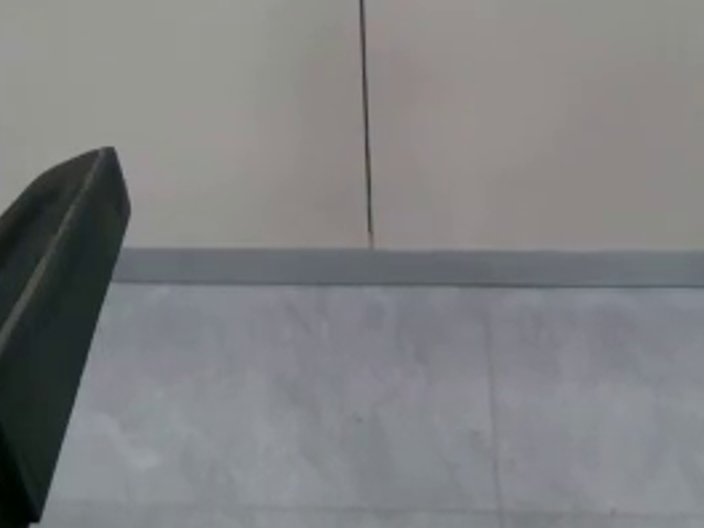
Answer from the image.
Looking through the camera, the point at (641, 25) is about 70.7 cm away.
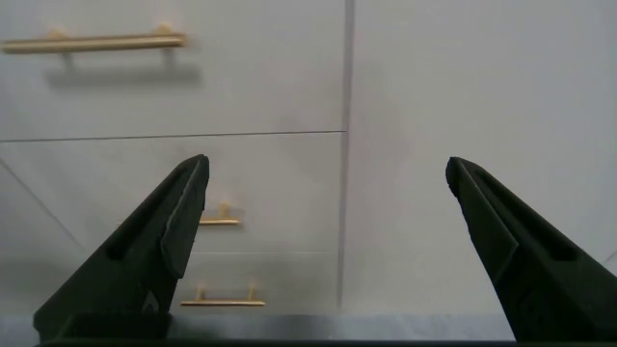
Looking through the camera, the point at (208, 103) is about 33.3 cm away.
